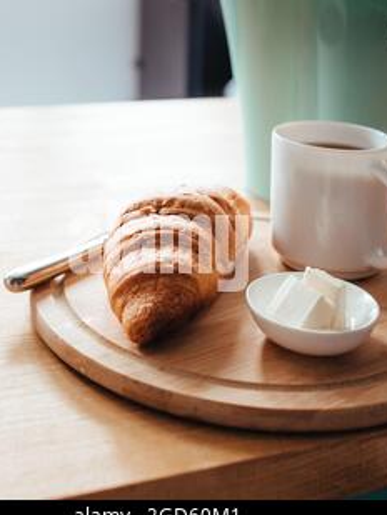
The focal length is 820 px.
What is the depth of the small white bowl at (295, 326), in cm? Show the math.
Endpoints: (245, 292), (377, 322)
True span ≈ 9.6 cm
Apparent span = √((377 − 245)² + (322 − 292)²) = 135 px
Depth = focal length × true span ÷ apparent span = 820 × 9.6 ÷ 135 = 58.3 cm
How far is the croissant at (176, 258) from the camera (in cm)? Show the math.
Endpoints: (152, 196), (152, 343)
True span ≈ 11.4 cm
Apparent span = 343 − 196 = 147 px
Depth = focal length × true span ÷ apparent span = 820 × 11.4 ÷ 147 = 63.6 cm
